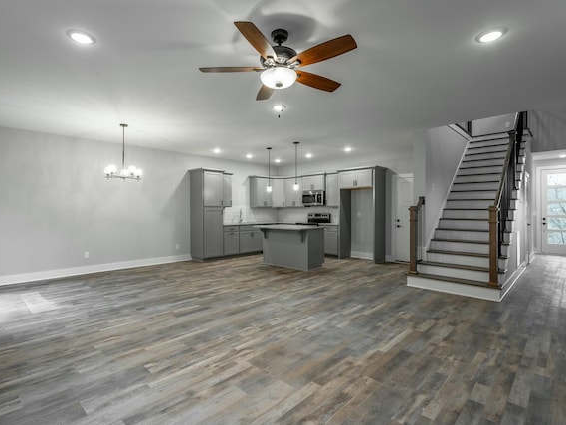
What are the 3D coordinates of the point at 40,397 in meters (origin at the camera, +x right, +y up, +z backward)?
(-1.72, -1.31, -2.05)

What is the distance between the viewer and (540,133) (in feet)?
24.0

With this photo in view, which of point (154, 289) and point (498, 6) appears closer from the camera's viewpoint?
point (498, 6)

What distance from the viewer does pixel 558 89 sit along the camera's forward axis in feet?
12.3

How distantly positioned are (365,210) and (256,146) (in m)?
3.51

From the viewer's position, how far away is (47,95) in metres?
3.74

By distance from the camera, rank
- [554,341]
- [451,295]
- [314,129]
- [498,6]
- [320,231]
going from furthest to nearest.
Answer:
[320,231], [314,129], [451,295], [554,341], [498,6]

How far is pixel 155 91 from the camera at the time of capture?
367cm

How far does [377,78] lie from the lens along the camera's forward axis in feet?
11.2

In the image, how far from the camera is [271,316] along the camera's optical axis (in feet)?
12.0

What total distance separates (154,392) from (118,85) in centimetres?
328

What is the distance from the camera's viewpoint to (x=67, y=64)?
2965 millimetres

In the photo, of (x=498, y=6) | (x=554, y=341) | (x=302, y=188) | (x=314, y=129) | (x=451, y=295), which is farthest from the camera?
(x=302, y=188)

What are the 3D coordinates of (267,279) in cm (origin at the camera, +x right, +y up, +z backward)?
(-30, -124, -557)

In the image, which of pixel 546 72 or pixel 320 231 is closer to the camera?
pixel 546 72

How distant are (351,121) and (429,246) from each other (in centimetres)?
273

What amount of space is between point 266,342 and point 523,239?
646cm

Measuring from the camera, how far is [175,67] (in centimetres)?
308

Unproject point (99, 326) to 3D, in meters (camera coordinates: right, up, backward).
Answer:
(-2.06, -1.29, -3.29)

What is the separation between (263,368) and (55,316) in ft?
9.52

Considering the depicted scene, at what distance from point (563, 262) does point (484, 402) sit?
762 cm

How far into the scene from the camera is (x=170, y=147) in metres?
7.00

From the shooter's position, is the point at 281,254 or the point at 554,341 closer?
the point at 554,341
